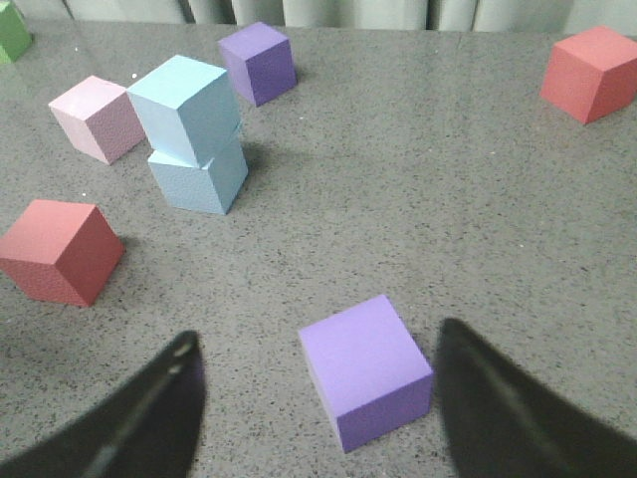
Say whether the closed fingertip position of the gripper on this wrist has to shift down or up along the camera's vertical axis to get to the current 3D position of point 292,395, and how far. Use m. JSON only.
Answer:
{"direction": "down", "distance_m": 0.084}

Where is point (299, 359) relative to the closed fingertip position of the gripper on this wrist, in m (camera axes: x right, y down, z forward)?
(-0.015, 0.064, 0.241)

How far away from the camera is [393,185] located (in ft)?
1.519

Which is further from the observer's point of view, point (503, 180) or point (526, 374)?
point (503, 180)

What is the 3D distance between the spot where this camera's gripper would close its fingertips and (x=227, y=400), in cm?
25.2

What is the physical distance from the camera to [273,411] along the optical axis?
334 millimetres

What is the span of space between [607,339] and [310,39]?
502 mm

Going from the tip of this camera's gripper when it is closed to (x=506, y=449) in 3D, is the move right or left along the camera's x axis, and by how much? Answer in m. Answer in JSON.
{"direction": "right", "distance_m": 0.027}

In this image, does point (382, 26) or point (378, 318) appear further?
point (382, 26)

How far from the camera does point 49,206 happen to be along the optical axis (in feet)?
1.331

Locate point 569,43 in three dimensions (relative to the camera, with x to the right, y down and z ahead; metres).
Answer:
(0.246, -0.178, 0.479)

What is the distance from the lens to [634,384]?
0.320 meters

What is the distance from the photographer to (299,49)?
647 millimetres

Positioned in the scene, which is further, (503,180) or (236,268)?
(503,180)

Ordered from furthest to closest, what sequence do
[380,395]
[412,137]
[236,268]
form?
[412,137] → [236,268] → [380,395]

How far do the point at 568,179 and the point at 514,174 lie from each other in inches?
1.80

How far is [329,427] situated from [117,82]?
1.707 ft

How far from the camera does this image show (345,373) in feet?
0.926

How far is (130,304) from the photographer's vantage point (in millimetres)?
406

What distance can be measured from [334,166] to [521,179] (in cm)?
17.4

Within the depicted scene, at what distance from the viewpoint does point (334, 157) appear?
1.637 feet

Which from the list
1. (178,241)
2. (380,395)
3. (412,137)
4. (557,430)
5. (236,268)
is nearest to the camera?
(557,430)

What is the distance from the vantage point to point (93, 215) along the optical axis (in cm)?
39.9

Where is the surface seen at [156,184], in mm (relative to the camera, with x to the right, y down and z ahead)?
(-162, -44, 500)

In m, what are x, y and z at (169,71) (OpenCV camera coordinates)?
(-0.121, -0.129, 0.408)

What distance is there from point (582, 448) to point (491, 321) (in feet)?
1.028

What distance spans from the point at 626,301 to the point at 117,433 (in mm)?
384
